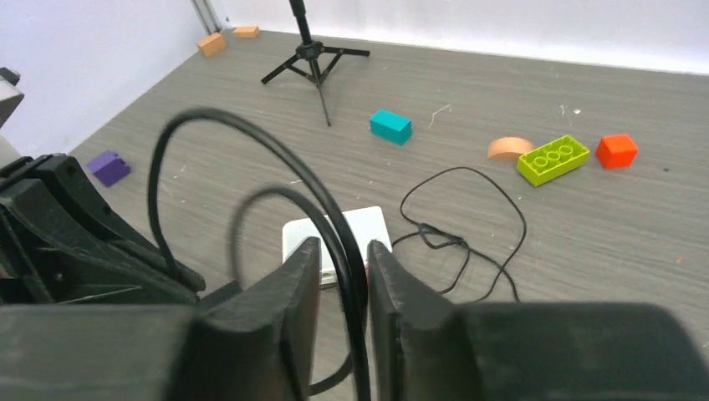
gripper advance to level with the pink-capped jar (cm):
No pink-capped jar in view.
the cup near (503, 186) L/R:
No cup visible.
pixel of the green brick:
(552, 159)
